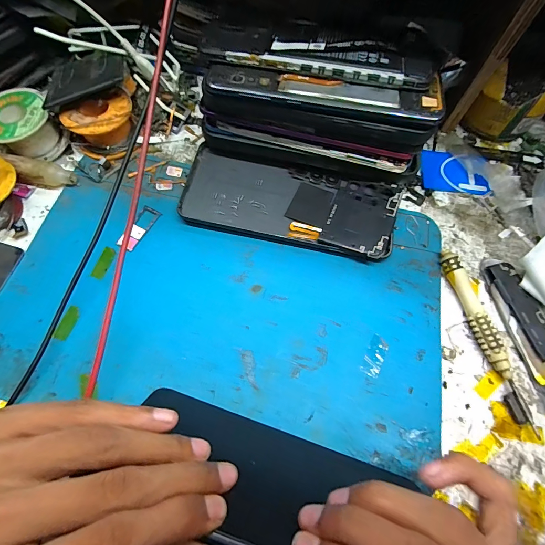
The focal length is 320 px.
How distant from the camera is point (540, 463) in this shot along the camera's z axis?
196mm

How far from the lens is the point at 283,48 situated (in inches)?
8.52

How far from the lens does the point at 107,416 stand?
0.137 metres

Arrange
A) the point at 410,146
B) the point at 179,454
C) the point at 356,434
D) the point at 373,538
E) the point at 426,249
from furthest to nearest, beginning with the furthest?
the point at 426,249 → the point at 410,146 → the point at 356,434 → the point at 179,454 → the point at 373,538

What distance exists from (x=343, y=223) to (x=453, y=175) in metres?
0.117

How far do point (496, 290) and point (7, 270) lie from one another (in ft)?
1.148

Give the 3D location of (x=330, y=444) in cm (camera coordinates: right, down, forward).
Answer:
(3.5, 10.3, 19.3)

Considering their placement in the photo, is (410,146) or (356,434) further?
(410,146)

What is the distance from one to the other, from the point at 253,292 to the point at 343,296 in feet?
0.211

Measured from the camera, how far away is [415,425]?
0.200 meters

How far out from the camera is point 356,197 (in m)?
0.255

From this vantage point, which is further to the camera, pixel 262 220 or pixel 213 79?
pixel 262 220

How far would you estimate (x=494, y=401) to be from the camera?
0.685 feet

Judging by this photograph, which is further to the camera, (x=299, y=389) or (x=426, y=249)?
(x=426, y=249)

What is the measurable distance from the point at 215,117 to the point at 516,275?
25.2cm

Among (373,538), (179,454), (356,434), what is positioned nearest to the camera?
(373,538)

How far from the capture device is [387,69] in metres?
0.211

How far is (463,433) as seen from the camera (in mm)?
200

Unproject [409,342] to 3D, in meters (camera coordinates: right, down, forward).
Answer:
(0.093, 0.047, 0.220)

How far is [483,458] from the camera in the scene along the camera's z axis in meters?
0.195

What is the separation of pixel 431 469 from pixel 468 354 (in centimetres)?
10.4

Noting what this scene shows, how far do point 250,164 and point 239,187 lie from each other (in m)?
0.025

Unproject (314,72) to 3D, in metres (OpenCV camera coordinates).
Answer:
(0.028, -0.132, 0.212)
